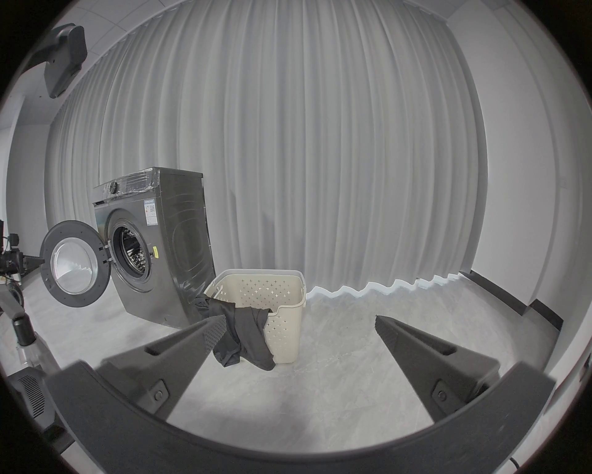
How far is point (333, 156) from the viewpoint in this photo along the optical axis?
2.803ft

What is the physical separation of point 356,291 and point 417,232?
0.620 m

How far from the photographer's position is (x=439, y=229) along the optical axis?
95.9 centimetres

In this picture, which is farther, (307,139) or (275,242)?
(275,242)

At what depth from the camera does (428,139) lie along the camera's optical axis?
2.553 ft

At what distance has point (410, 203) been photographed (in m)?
0.921

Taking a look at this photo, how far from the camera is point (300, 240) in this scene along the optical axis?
0.991 meters

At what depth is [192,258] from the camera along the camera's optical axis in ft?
2.568

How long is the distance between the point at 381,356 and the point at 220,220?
1.191 meters

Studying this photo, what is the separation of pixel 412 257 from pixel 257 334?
1.170 meters

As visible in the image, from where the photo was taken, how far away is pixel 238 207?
3.032 ft

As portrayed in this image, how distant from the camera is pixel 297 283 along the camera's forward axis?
725 millimetres

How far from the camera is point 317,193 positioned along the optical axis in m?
0.915

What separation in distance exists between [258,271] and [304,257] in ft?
1.148

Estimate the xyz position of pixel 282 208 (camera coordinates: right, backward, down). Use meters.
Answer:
(-0.080, -0.935, -0.167)

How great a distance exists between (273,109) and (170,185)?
676mm

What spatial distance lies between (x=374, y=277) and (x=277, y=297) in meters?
0.750

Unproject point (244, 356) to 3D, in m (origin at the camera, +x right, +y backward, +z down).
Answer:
(-0.200, -0.509, 0.463)

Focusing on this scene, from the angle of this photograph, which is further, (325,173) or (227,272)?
(325,173)

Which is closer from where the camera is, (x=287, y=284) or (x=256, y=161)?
(x=287, y=284)

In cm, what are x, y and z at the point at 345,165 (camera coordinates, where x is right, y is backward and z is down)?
(28.4, -85.9, -41.1)
